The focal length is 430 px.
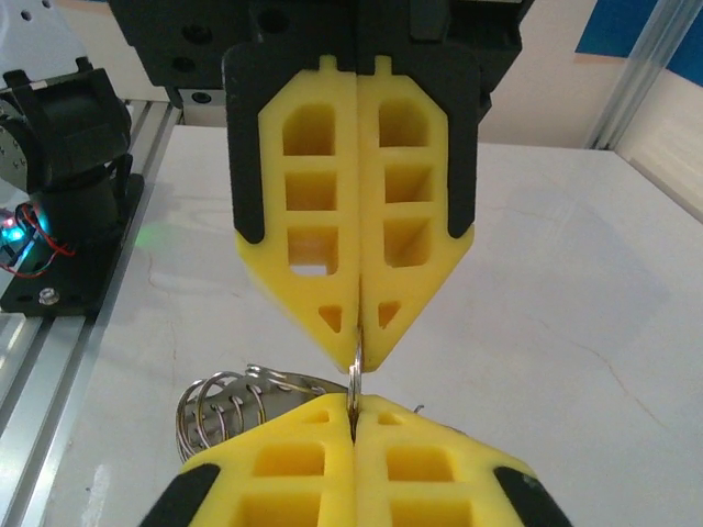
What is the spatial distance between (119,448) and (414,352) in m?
0.22

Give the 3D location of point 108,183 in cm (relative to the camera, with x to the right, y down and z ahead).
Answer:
(-20.6, -6.8, 36.7)

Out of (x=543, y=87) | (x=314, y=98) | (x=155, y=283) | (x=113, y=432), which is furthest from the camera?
(x=543, y=87)

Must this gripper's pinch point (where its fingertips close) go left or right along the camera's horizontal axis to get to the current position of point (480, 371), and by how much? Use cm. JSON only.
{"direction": "right", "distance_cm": 10.4}

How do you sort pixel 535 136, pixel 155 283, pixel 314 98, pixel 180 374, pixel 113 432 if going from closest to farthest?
1. pixel 314 98
2. pixel 113 432
3. pixel 180 374
4. pixel 155 283
5. pixel 535 136

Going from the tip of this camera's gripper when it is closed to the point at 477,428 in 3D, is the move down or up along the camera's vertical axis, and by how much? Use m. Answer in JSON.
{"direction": "down", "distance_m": 0.085}

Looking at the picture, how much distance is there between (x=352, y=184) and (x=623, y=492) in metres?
0.32

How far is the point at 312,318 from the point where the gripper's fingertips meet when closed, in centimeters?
2.5

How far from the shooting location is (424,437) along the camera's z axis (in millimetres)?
72

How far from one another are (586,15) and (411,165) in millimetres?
730

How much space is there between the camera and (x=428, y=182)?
0.09 metres

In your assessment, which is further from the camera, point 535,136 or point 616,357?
point 535,136

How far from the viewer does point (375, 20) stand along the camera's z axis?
85mm

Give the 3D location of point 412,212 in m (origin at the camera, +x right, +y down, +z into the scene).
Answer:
(0.013, -0.011, 0.090)

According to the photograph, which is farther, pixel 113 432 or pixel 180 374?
pixel 180 374

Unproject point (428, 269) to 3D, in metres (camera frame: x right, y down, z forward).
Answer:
(0.017, 0.001, 0.091)

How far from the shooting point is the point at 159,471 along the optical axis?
0.845 ft

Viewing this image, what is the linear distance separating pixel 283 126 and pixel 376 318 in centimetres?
4.3

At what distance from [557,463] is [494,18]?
29.3 cm

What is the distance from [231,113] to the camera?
83 mm

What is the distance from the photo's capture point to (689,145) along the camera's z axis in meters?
0.63

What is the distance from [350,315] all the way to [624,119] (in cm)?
83.8

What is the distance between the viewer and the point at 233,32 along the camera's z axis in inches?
3.92

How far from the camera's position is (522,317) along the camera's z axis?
0.40 meters

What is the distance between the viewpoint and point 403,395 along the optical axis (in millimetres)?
321

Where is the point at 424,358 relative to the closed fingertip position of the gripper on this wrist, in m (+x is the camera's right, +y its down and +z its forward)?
(0.059, 0.043, 0.255)
